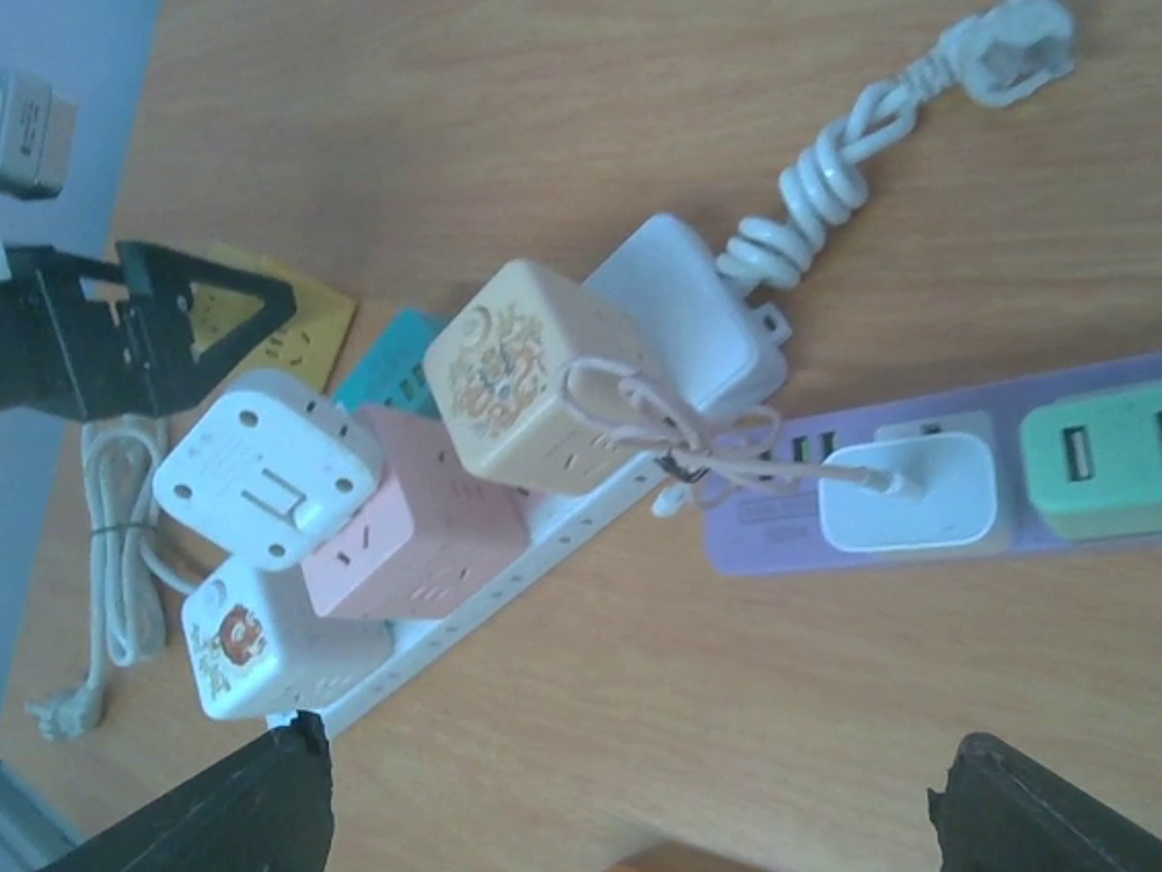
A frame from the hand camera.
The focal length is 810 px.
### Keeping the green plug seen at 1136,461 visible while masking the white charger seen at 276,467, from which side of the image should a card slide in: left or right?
left

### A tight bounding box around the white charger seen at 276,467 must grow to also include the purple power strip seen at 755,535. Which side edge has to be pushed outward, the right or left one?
right

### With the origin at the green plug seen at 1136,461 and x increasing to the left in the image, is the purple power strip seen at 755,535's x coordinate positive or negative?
positive

